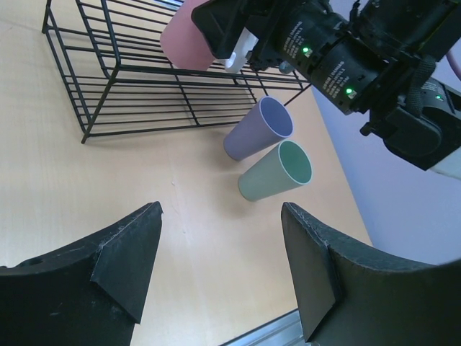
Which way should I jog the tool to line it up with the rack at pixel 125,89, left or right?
Left
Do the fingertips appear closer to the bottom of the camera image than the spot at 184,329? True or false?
False
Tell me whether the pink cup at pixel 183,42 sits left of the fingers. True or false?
True
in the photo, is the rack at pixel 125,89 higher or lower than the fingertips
Higher
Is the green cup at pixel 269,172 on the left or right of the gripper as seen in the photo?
Right
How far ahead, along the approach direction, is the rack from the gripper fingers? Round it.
About 0.33 meters
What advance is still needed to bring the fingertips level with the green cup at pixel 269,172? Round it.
About 0.23 meters
